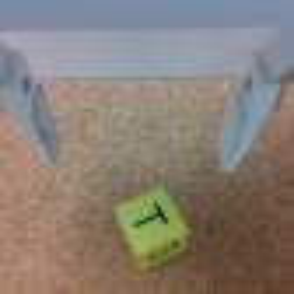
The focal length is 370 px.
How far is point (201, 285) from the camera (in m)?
0.232
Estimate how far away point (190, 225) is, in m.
0.252
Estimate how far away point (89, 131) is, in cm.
29.5
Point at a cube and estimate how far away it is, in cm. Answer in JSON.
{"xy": [152, 225], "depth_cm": 21.9}
